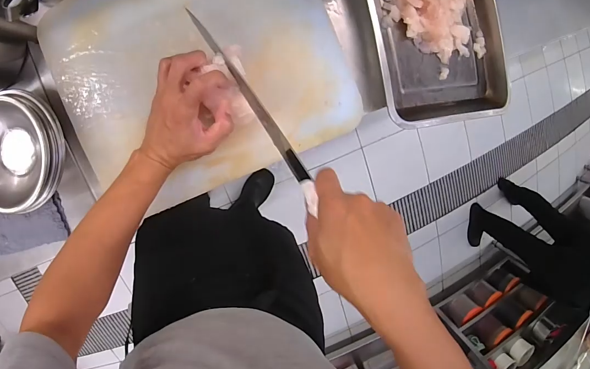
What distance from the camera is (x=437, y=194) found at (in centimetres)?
161.6

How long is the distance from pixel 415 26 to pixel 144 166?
44.7 cm

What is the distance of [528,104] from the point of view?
157.9 cm

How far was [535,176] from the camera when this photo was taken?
170.1 cm

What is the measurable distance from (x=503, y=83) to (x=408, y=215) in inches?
47.00

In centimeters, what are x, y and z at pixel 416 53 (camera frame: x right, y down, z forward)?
(21.1, -21.5, 51.1)

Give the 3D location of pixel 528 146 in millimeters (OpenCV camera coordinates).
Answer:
(1395, -220, 1640)

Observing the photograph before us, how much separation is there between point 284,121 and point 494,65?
42.4 cm

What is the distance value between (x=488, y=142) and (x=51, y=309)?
6.081 feet

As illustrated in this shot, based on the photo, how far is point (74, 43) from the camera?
1.188ft

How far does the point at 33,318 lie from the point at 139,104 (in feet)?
0.98

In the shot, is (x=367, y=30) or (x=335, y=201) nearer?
(x=335, y=201)

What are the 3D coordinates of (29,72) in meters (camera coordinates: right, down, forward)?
(-0.395, -0.179, 0.379)

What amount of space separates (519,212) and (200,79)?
1.98m

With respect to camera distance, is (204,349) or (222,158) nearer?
(204,349)

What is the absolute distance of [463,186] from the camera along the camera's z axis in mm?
1621

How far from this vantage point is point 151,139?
0.37m

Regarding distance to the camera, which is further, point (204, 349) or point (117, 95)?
point (117, 95)

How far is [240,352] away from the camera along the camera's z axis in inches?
12.42

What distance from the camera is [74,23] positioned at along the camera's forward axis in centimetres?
35.4

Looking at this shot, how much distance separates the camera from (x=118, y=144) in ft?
1.35
